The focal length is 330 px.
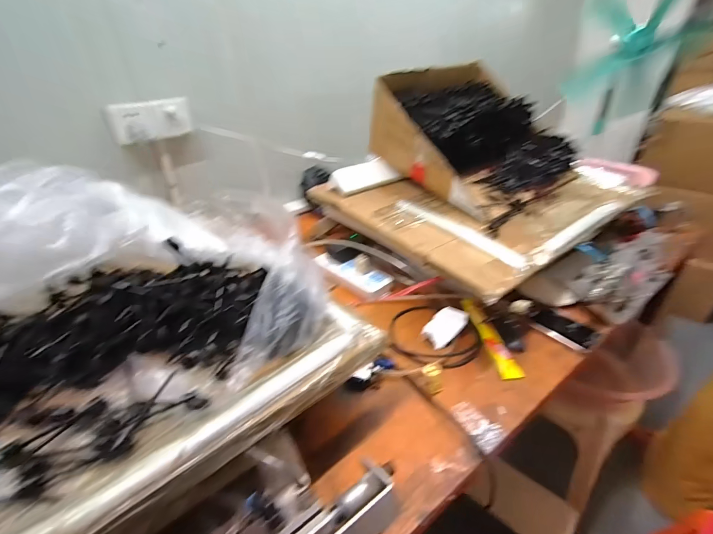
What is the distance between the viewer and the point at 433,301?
2.253ft

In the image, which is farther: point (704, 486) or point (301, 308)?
point (704, 486)

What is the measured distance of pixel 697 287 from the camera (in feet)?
5.243

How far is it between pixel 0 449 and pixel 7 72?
0.993 meters

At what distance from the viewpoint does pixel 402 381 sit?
0.537m

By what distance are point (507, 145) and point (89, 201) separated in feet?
2.891

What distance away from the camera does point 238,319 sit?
1.345 ft

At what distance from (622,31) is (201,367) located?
4.915 ft

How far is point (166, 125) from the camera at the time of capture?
0.811 m

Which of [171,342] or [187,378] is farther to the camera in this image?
[171,342]

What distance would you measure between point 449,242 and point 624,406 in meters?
0.618

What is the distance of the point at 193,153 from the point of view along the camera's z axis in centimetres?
88.3

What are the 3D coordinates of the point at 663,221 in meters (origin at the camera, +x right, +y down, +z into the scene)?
(0.882, -0.132, 0.949)

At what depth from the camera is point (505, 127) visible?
0.825m

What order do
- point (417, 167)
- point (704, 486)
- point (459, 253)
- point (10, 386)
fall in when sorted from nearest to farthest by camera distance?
point (10, 386), point (459, 253), point (417, 167), point (704, 486)

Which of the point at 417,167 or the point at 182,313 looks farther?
the point at 417,167

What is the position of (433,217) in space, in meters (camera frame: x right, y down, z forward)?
(0.170, -0.109, 0.731)

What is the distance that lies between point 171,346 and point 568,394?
34.74 inches

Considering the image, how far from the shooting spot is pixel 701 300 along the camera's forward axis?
1590 mm

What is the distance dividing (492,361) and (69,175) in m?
0.673

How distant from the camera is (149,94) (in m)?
0.795

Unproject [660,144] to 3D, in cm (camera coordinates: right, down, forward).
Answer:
(148.5, -59.9, 161.6)

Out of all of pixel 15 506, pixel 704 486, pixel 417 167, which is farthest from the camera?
pixel 704 486
